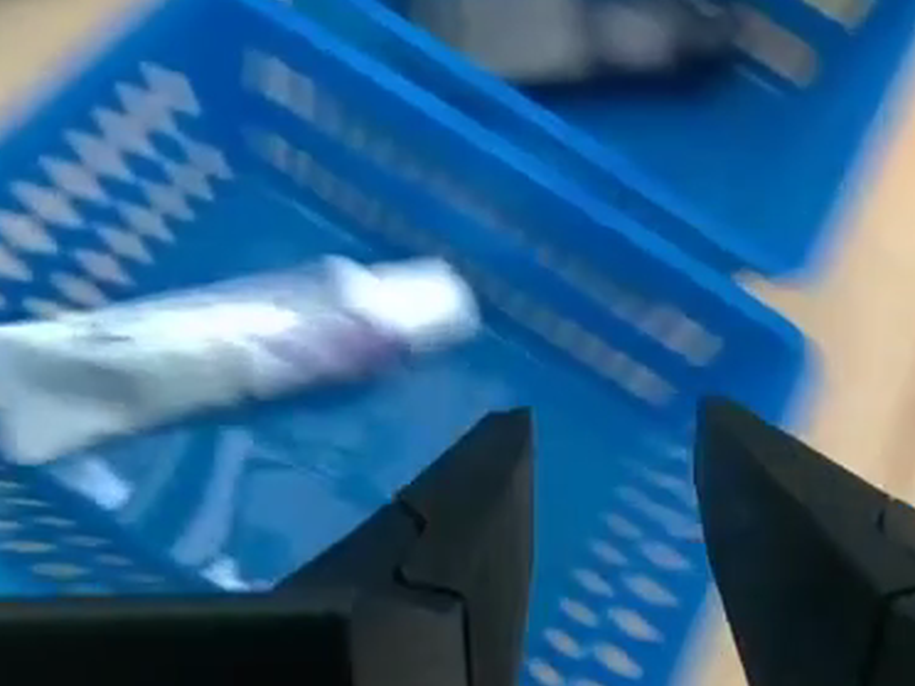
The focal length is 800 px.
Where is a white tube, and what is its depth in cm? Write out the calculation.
Position in the image: (210, 355)
Opposite edges: (201, 287), (224, 408)
Size in the image = √((224 - 201)² + (408 - 287)²) = 123 px
True size ≈ 2.7 cm
Depth = focal length · true size / size in the image = 800 · 2.7 / 123 = 17.6 cm
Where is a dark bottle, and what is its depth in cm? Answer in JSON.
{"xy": [579, 33], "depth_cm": 22.4}
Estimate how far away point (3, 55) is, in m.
0.210
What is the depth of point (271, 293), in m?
0.174
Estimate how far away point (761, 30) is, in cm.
24.3
